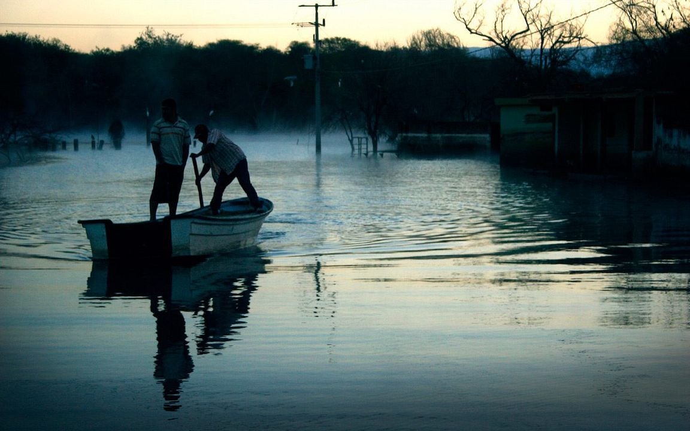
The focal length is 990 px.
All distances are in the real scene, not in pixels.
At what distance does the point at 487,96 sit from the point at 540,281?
5530 cm

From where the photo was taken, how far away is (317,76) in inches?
2292

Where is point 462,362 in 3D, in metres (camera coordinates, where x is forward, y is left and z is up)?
(6.69, -0.79, -0.99)

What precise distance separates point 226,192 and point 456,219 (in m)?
11.6

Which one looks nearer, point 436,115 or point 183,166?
point 183,166

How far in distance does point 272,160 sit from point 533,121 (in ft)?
52.8

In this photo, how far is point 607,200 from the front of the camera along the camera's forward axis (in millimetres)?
22797

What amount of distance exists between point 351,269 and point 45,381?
5.80 metres

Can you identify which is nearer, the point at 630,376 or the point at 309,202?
the point at 630,376

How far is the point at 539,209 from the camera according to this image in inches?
808

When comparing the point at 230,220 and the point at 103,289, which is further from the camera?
the point at 230,220

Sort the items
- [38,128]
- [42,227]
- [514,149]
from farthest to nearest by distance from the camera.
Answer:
[38,128], [514,149], [42,227]

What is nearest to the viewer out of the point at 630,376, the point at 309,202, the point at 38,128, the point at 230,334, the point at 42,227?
the point at 630,376

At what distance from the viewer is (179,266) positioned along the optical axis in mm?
12289

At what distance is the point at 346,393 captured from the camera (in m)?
5.91

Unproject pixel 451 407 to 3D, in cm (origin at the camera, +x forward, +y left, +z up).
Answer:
(560, -60, -108)

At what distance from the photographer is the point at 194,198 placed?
82.0 ft

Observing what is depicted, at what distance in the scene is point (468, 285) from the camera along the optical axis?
404 inches

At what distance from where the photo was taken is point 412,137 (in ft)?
200

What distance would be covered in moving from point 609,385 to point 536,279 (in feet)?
15.2

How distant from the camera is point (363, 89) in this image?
6625 cm

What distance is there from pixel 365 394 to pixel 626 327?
9.64ft

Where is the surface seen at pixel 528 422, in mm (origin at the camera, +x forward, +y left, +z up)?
(5273, -976, -1103)
